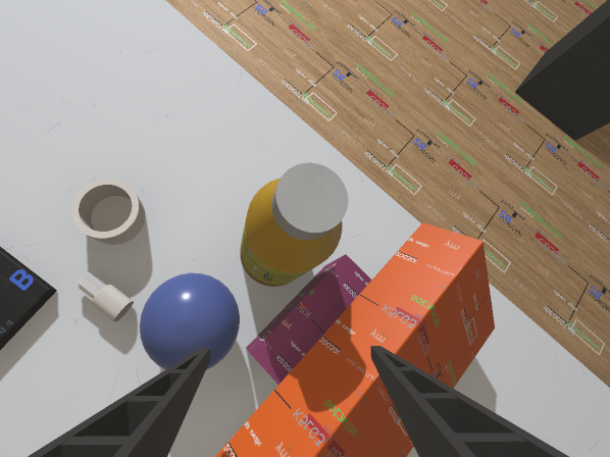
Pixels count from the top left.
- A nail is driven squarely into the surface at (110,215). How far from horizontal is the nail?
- About 90 deg
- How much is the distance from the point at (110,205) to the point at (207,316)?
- About 12 centimeters
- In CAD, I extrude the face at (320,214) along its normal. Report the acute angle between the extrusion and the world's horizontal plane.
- About 90 deg
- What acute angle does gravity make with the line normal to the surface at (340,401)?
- About 48 deg
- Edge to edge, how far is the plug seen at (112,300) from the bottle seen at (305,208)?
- About 7 centimeters
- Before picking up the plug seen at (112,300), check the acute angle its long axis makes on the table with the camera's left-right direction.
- About 35 deg
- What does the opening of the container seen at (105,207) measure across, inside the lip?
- About 3 centimeters
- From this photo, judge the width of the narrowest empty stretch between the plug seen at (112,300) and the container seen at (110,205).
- About 2 centimeters
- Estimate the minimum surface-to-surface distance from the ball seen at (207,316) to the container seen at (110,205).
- About 4 centimeters
